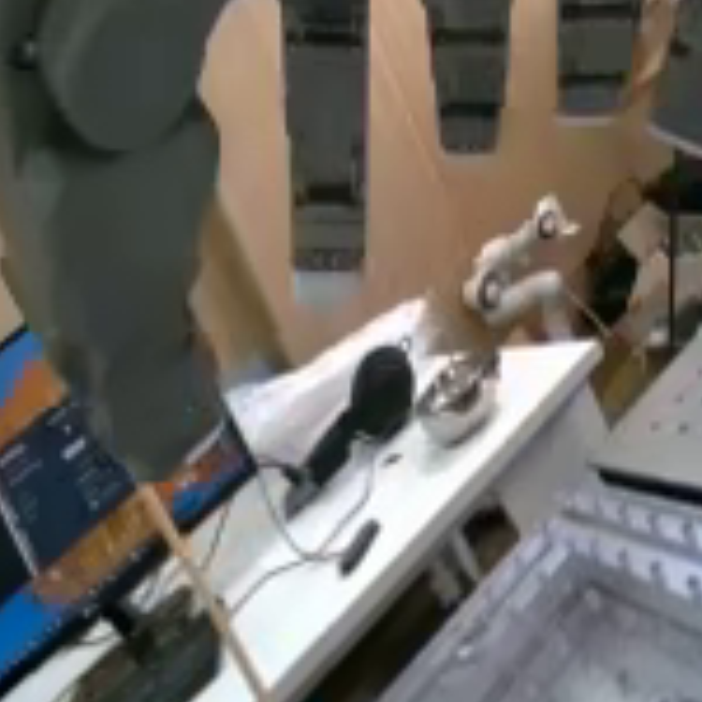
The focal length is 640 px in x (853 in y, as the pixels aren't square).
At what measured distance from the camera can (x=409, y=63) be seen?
2866 millimetres

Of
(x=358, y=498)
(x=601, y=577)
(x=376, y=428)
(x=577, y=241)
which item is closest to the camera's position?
(x=601, y=577)

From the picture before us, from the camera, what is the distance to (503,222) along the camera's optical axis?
296.8cm

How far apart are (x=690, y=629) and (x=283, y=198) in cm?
244.4

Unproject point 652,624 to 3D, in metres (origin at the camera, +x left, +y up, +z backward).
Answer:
(-0.139, -0.095, -0.285)

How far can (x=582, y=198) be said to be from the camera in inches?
123.07

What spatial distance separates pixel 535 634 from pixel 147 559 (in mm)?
753

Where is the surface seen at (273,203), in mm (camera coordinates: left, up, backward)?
(304, 446, -2600)

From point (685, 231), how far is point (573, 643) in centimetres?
236.4

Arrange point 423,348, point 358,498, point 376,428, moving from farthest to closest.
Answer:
point 423,348 > point 376,428 > point 358,498

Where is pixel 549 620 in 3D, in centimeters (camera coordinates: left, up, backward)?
(-10.7, -10.9, -33.7)

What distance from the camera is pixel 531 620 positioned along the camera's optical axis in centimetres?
34.8

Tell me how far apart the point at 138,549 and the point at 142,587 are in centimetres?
22.9

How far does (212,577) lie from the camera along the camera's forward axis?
1.050 m

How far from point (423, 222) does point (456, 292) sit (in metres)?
0.277

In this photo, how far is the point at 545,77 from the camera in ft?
10.165

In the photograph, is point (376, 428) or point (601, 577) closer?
point (601, 577)

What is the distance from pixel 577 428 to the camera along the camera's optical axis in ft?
2.514

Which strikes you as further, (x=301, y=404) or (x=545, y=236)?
(x=545, y=236)

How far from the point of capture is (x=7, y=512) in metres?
0.963

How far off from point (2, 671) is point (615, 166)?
10.151ft

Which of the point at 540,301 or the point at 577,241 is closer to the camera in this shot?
the point at 540,301

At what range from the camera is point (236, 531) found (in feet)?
3.878
